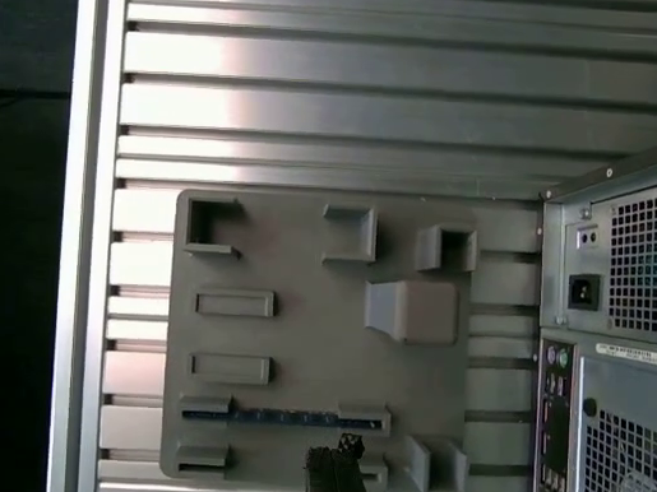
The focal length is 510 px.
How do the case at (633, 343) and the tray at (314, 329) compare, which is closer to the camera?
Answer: the case
